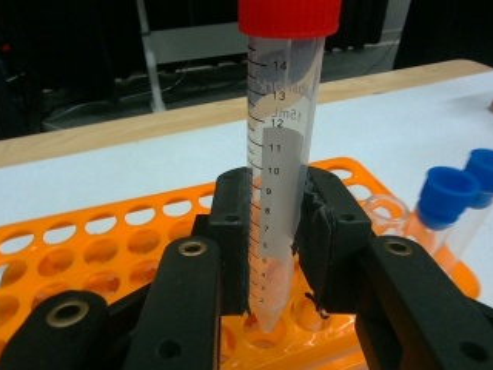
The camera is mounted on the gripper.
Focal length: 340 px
> Could you tell me how long the blue cap at <450, 188> is in the real world? Reply in plain English.
The estimate for the length of the blue cap at <450, 188> is 2.2 centimetres.
> Looking at this photo, is the red cap at <271, 19> or the orange rack at <93, 248> farther from where the picture was taken? Reply in plain English.
For the red cap at <271, 19> versus the orange rack at <93, 248>, the deeper object is the orange rack.
> How far is it from the red cap at <271, 19> over to the orange rack at <93, 248>? Reply in plain English.
The estimated distance from the orange rack at <93, 248> to the red cap at <271, 19> is 16.3 centimetres.
